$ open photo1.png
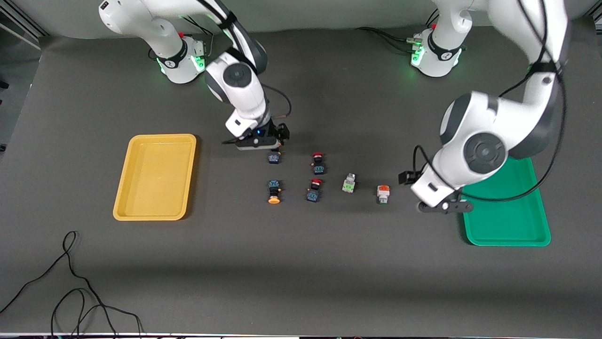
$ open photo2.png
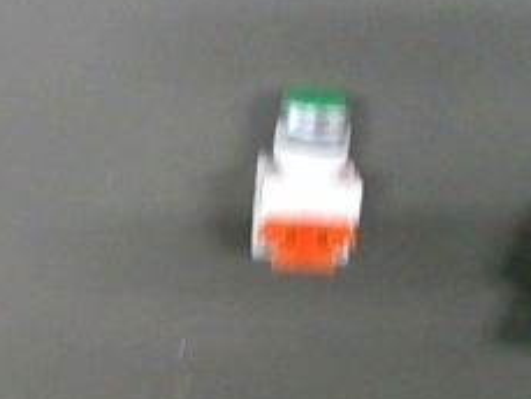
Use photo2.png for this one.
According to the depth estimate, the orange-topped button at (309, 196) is 32.9 centimetres from the camera.
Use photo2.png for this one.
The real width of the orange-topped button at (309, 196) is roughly 3.9 centimetres.
